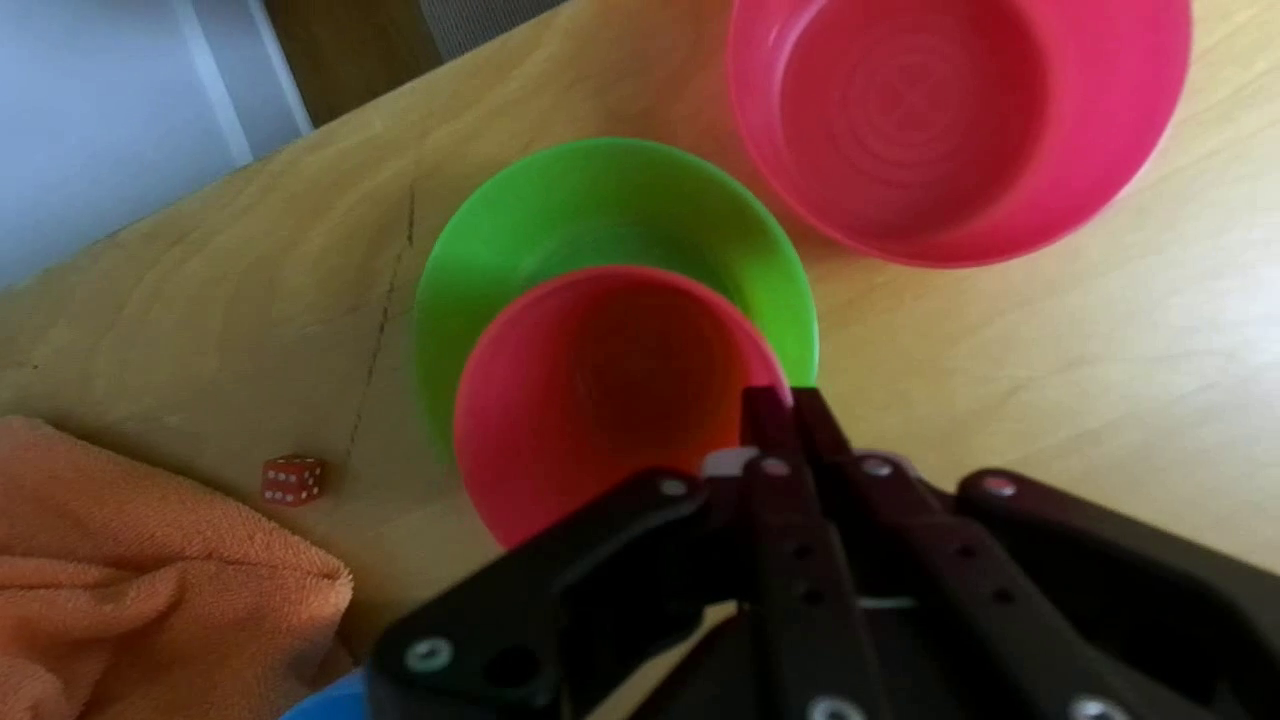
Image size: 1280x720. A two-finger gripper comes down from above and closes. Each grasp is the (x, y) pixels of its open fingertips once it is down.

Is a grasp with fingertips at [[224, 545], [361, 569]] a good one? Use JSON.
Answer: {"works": false, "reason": "misses"}

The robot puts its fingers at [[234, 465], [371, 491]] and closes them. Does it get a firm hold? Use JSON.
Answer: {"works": true}

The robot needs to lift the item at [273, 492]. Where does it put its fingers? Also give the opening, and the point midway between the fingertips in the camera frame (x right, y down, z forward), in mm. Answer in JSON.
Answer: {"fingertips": [[257, 470], [347, 481]], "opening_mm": 36, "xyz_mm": [-127, 42, 273]}

